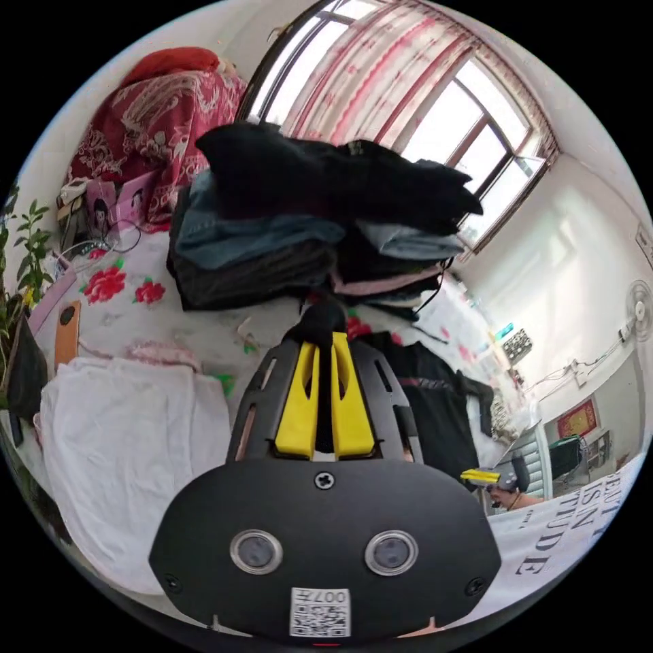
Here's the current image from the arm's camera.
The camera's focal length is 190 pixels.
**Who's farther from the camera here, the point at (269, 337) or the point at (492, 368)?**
My answer is the point at (492, 368).

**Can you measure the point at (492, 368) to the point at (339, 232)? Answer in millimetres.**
Roughly 1446mm in a straight line.

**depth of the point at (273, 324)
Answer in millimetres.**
About 481mm.

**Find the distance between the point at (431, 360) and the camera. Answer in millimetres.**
Approximately 696mm.

